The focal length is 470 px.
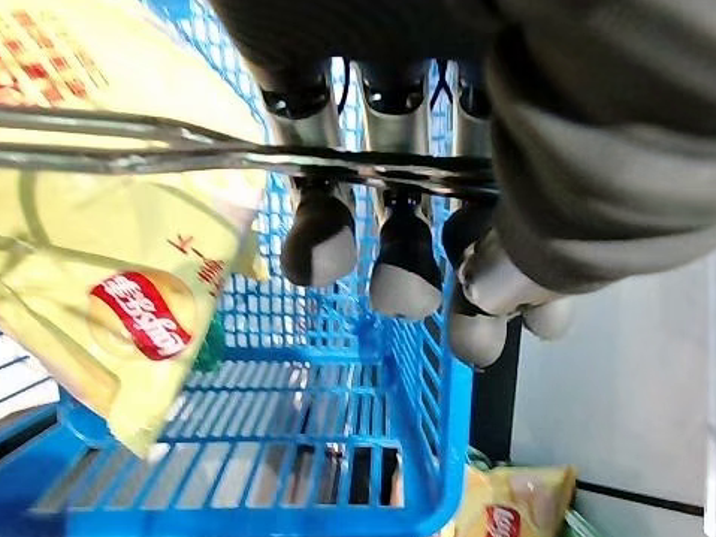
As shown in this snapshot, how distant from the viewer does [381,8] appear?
7.1cm

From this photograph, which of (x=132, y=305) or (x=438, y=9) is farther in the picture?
(x=132, y=305)

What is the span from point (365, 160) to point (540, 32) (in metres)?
0.068

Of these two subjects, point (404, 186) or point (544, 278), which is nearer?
point (544, 278)

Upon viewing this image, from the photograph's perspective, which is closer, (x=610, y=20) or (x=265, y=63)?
(x=610, y=20)

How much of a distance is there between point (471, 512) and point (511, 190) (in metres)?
0.569

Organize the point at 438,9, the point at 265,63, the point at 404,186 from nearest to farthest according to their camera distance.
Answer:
the point at 438,9 < the point at 265,63 < the point at 404,186

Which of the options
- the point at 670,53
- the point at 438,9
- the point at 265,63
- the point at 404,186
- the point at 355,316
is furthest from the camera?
the point at 355,316

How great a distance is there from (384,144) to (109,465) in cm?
27.0

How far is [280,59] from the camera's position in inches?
3.56

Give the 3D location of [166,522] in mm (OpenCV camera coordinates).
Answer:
(-97, 130, 237)

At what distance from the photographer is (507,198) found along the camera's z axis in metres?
0.074

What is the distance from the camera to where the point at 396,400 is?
1.124 ft

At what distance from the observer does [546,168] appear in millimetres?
62

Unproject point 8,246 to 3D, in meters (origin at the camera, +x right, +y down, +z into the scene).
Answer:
(-0.131, -0.007, 0.193)

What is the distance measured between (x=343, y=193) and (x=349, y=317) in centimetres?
29.7

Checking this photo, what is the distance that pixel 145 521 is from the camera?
0.780 ft

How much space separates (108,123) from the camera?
0.461 feet

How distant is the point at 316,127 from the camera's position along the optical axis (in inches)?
4.64

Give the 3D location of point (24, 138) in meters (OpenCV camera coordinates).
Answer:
(-0.114, -0.044, 0.181)

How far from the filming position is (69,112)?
14.0 centimetres

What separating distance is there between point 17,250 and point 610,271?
20.9cm
